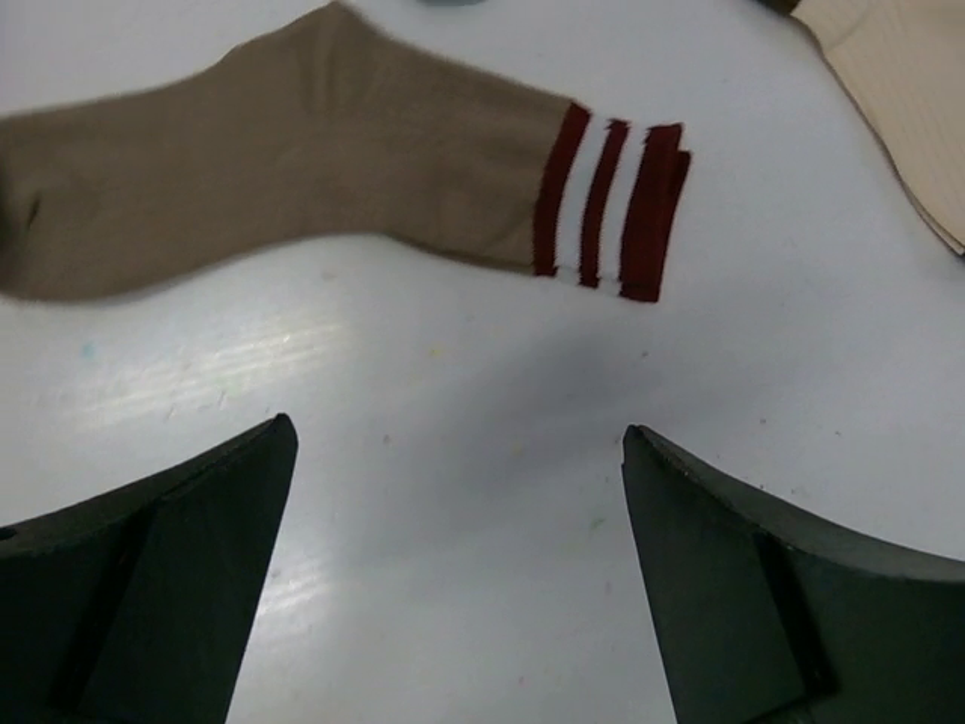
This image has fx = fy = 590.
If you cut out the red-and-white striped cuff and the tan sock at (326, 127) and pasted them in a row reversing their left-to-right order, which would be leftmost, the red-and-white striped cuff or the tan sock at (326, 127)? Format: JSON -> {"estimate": "the red-and-white striped cuff"}
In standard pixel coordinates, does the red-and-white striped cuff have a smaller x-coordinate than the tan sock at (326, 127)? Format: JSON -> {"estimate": "no"}
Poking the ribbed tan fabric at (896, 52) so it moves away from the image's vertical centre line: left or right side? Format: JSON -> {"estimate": "left"}
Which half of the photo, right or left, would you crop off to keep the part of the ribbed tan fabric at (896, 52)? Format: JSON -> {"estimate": "left"}
